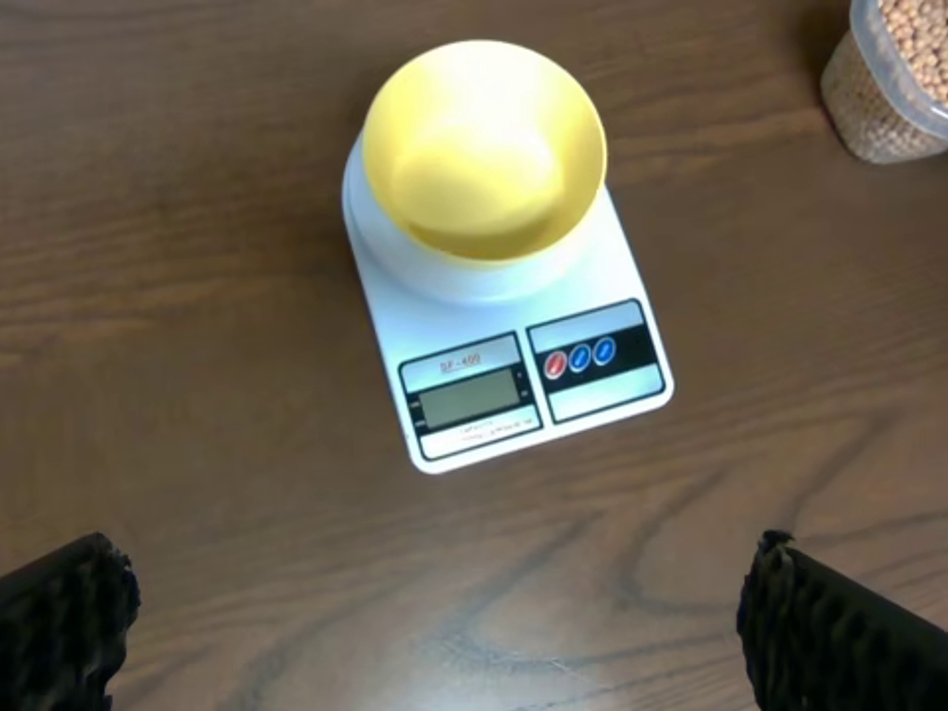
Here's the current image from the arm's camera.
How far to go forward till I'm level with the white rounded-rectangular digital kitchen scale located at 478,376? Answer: Around 23.8 cm
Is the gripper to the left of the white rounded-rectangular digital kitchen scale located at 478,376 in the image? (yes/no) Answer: Yes
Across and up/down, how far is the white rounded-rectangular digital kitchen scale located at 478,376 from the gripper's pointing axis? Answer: Right: 1.9 cm; down: 9.2 cm
